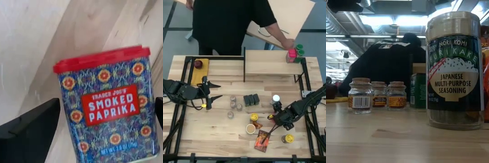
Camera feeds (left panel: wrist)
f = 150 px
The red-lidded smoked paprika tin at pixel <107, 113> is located 16 mm from the end effector's fingertips.
